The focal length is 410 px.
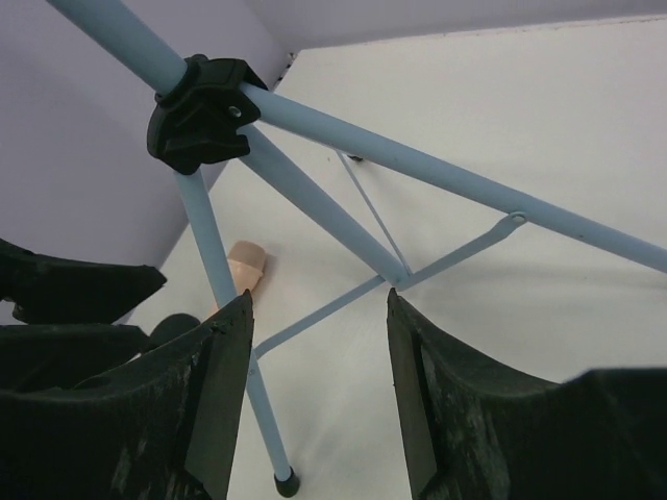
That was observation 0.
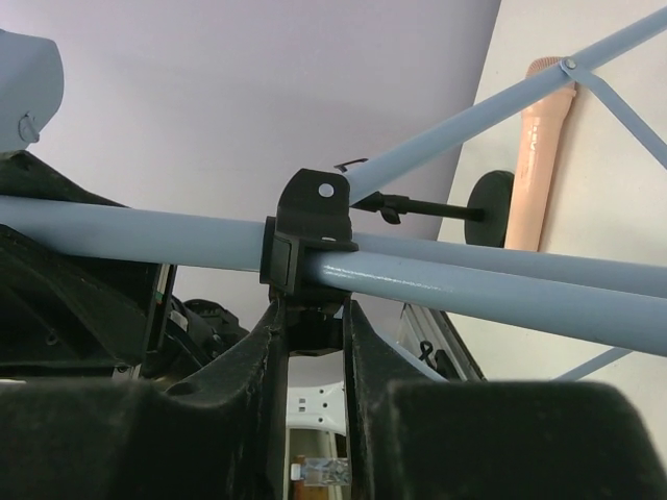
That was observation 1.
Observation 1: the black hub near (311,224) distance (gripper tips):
3.4 centimetres
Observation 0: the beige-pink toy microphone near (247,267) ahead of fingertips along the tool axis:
21.2 centimetres
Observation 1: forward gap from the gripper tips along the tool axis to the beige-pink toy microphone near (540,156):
24.1 centimetres
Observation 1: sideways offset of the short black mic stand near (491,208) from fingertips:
Right by 19.5 centimetres
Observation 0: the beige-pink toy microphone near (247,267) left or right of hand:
Left
